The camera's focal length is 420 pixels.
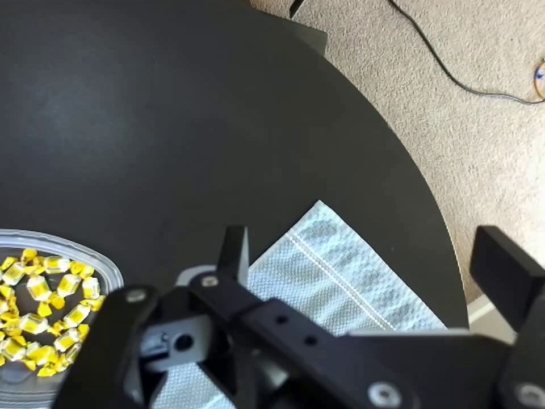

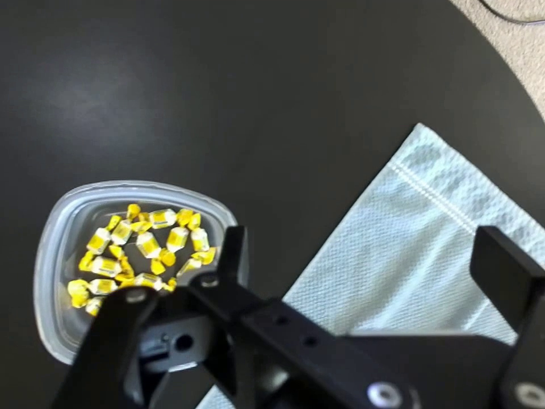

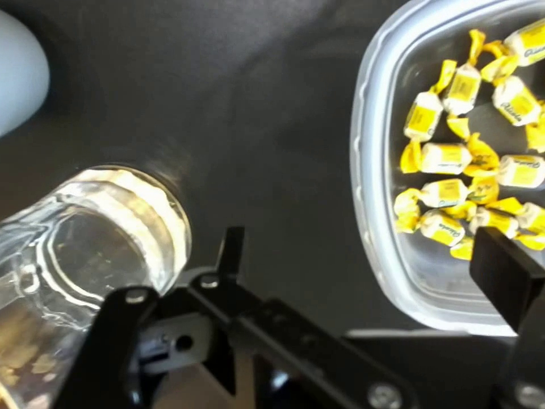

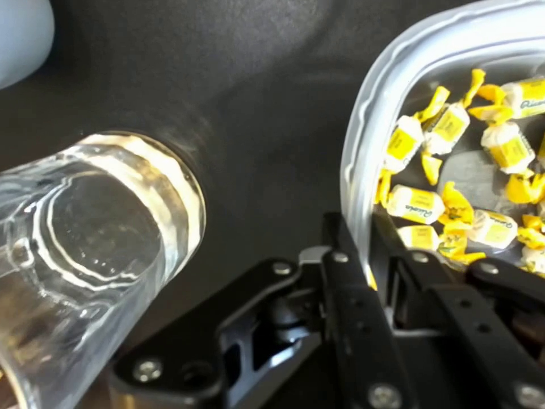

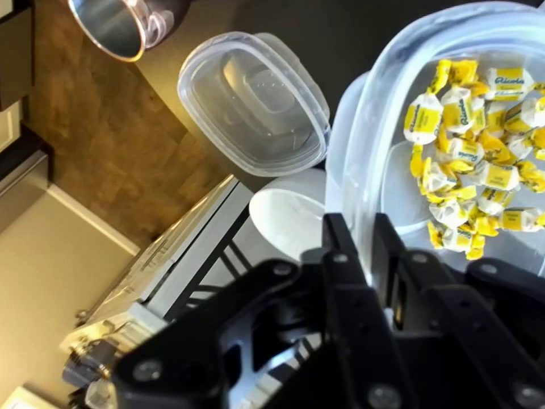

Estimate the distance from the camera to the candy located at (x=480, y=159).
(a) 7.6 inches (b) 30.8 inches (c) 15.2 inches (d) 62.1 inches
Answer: a
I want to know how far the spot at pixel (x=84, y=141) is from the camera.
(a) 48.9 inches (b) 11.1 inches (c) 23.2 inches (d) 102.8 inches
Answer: d
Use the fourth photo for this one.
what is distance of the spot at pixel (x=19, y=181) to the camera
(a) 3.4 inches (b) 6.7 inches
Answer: b
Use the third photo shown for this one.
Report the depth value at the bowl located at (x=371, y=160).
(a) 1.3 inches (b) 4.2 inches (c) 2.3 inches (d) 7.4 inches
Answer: d
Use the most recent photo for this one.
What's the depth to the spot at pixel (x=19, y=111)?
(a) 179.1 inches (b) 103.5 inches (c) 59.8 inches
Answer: b
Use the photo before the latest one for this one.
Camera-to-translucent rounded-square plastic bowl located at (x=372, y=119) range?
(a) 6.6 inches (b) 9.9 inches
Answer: a
